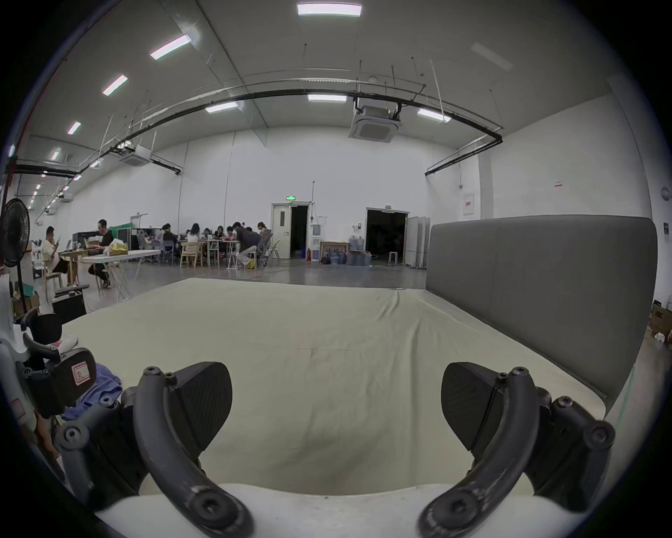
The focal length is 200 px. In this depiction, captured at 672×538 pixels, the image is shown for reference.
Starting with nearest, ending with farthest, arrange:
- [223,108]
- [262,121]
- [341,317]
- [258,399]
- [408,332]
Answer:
[258,399] < [408,332] < [341,317] < [223,108] < [262,121]

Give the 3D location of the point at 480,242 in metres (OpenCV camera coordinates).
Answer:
(0.734, -0.136, 0.838)

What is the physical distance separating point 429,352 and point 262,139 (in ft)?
26.662

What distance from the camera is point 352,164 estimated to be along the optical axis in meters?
6.819

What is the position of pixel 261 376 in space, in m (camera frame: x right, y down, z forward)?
(-0.189, 0.274, 0.440)

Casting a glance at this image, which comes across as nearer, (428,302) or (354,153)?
(428,302)

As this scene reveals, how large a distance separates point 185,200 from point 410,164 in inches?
372.12

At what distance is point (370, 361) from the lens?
1.772 ft

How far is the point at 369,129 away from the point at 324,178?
3482 mm

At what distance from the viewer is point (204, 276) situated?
3735mm

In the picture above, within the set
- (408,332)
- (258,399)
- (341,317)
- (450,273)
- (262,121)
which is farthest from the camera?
(262,121)

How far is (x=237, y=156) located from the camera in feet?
21.283

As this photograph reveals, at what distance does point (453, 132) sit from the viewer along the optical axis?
217.37 inches

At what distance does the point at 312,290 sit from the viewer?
1.328 meters

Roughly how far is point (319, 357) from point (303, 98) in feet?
23.086

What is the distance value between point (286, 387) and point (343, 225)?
7017 mm

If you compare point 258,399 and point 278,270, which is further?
point 278,270

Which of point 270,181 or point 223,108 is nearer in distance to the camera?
point 223,108

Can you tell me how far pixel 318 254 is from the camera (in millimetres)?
7084

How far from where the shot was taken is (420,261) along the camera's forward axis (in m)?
6.458

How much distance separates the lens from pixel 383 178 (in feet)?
22.838

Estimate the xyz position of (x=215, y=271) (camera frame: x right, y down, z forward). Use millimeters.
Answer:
(-2930, 66, 4265)

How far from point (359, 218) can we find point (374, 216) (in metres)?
0.682
